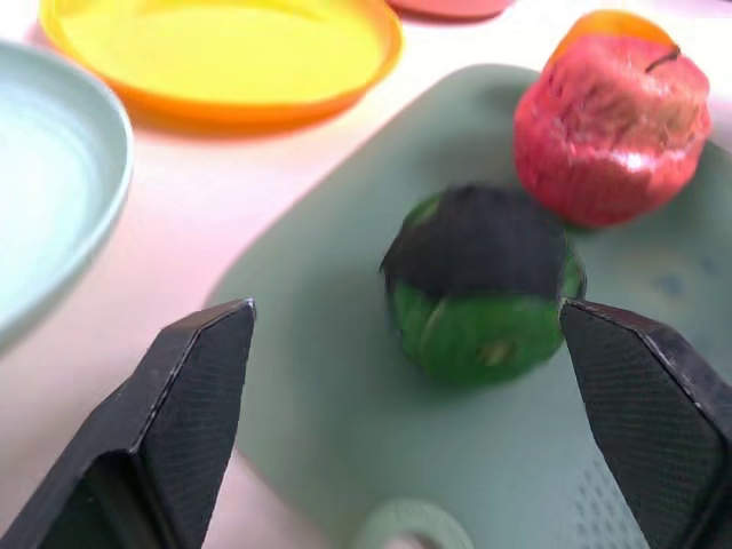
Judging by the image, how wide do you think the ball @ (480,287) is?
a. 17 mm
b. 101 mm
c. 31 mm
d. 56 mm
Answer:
d. 56 mm
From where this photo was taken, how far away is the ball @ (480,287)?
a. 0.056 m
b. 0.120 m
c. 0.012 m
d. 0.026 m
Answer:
b. 0.120 m
